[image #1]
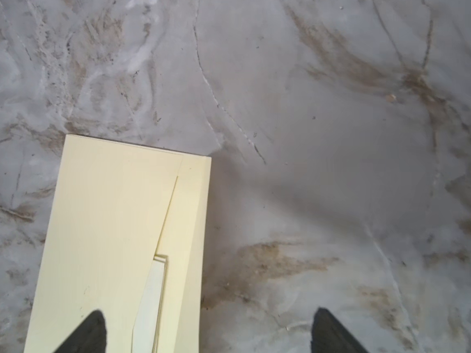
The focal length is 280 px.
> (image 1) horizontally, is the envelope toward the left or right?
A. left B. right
A.
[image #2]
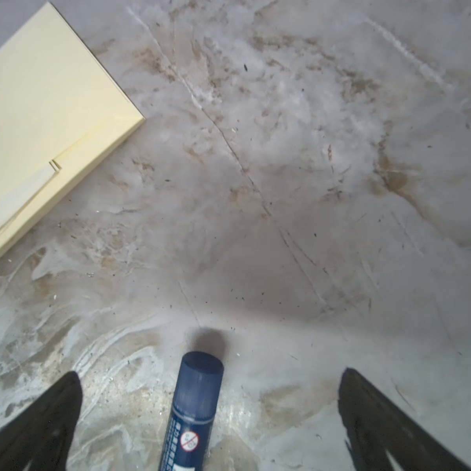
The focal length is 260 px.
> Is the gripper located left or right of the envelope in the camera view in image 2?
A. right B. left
A.
